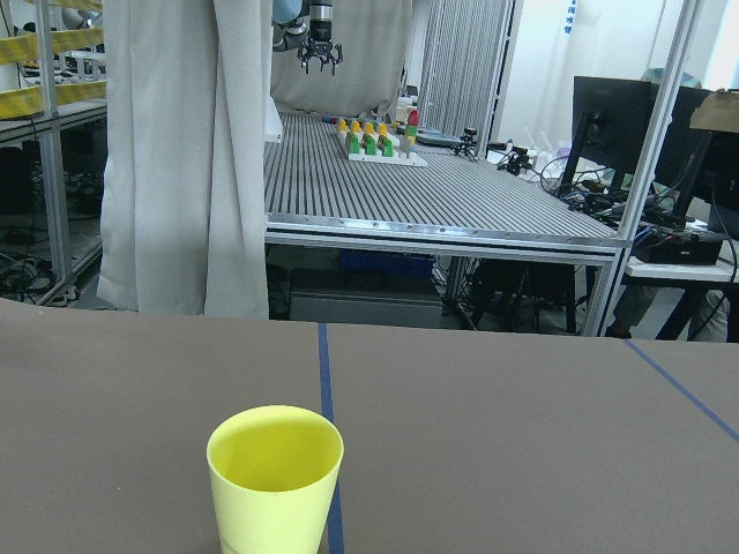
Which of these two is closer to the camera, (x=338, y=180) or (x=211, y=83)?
(x=211, y=83)

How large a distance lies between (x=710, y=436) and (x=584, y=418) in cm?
12.6

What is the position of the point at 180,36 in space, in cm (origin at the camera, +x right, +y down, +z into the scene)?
(-34.6, -44.6, 98.0)

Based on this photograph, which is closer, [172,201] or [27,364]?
[27,364]

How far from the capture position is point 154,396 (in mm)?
491

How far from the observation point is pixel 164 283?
112.6 centimetres

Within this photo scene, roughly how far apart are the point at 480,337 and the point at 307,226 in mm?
570

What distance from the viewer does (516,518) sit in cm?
39.7

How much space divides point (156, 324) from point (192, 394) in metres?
0.157

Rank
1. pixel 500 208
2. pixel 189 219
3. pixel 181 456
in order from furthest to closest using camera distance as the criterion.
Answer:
pixel 500 208, pixel 189 219, pixel 181 456

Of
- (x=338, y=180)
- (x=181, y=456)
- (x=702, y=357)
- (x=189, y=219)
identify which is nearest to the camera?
(x=181, y=456)

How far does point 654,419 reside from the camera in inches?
21.77

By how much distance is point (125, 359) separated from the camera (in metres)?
0.545

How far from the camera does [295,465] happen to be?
0.344 m

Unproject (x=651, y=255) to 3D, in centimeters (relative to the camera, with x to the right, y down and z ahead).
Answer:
(71.8, -6.3, 136.7)

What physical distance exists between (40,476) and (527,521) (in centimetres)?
35.3

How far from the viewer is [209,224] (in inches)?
43.92

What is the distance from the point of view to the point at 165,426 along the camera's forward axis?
0.452 m

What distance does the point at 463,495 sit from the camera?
0.415 meters

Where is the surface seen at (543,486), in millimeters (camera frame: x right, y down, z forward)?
(141, 168, 436)

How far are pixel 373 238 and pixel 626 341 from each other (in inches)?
23.23

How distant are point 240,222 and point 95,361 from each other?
23.20 inches
